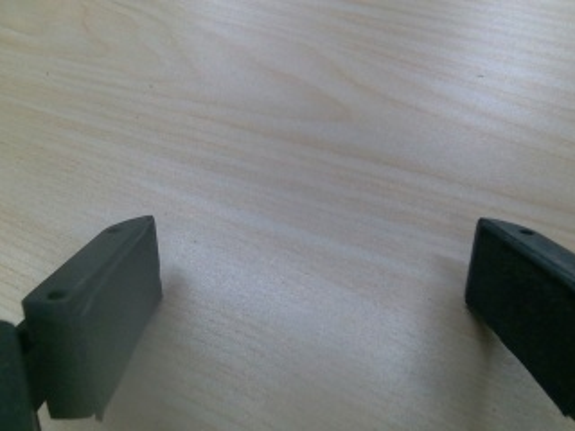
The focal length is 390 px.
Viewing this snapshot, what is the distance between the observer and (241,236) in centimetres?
11.2

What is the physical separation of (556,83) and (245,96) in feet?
0.37

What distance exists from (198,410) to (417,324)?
0.190ft

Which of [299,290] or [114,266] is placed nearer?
[114,266]

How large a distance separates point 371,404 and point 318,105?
0.10 metres

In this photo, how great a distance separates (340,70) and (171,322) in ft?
0.34

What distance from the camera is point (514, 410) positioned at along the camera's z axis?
0.09 metres

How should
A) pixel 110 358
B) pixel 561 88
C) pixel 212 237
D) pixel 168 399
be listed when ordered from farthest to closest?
pixel 561 88
pixel 212 237
pixel 168 399
pixel 110 358

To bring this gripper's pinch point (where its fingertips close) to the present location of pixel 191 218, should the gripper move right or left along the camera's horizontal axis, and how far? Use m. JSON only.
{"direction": "left", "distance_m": 0.035}

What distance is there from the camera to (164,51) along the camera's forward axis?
0.486ft

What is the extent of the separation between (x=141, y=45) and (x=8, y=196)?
7.4cm

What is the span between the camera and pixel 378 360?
0.317 ft

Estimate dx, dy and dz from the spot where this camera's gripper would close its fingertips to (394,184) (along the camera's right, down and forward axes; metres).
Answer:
(0.026, -0.016, 0.009)

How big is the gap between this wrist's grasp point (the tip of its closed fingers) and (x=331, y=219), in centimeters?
0.9

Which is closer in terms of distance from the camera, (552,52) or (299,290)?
(299,290)

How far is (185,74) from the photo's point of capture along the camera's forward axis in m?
0.14

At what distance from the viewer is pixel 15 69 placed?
0.467 feet

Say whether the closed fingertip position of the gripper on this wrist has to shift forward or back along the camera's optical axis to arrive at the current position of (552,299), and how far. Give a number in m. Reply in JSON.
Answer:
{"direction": "back", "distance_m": 0.047}

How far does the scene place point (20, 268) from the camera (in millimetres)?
106

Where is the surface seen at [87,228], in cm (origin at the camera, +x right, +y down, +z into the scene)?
(-5.8, 0.4, 11.2)

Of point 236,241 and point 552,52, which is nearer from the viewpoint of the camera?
point 236,241

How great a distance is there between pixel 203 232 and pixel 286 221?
0.079 ft

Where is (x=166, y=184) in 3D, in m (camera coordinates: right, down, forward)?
(-0.037, -0.010, 0.120)

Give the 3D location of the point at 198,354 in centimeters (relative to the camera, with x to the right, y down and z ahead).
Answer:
(-2.2, 3.5, 9.6)

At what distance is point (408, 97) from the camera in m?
0.14

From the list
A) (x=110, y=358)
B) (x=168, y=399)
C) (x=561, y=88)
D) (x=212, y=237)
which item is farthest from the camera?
(x=561, y=88)

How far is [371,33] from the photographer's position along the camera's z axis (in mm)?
155
